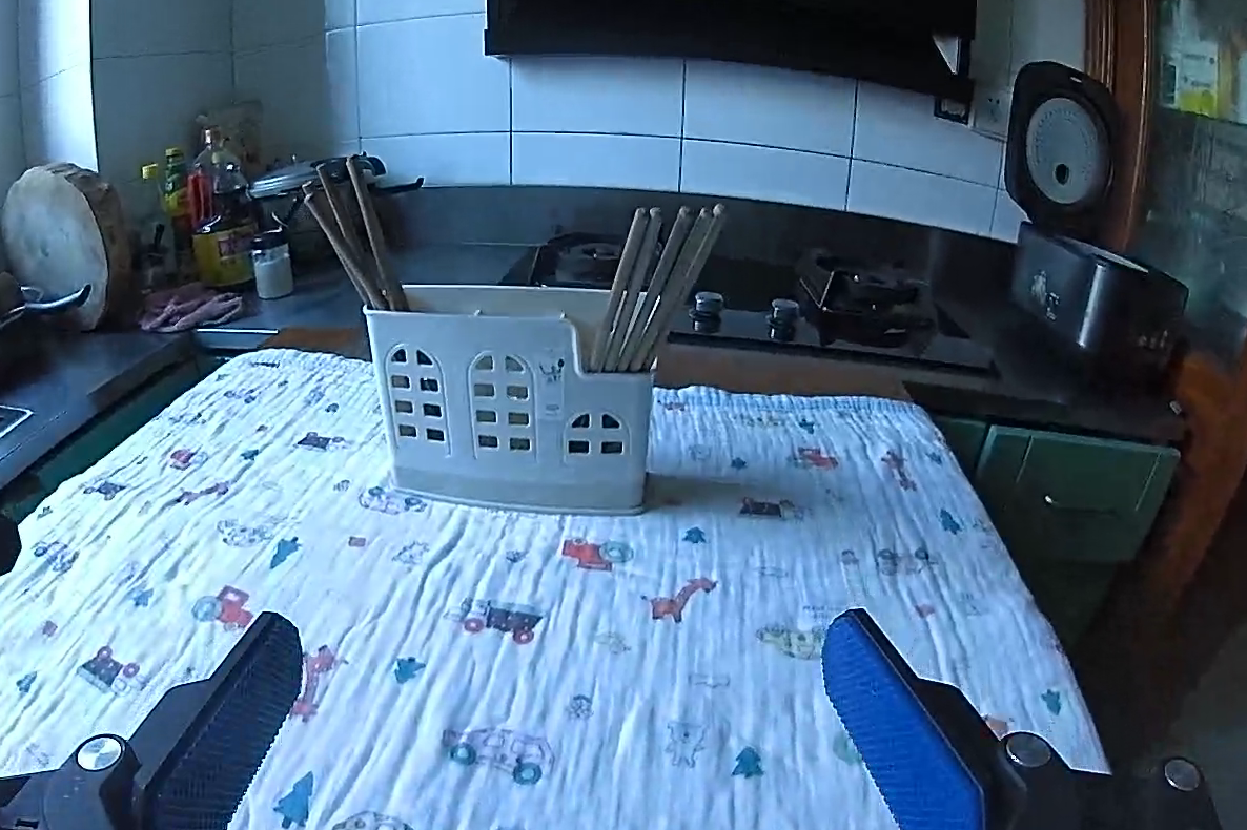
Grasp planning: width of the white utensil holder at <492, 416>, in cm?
19 cm.
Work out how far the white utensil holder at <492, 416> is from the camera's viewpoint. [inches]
17 in.
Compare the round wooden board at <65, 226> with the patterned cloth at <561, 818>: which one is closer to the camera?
The patterned cloth.
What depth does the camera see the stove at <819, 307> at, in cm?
92 cm.
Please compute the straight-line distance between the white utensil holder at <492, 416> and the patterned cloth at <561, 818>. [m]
0.26 m.
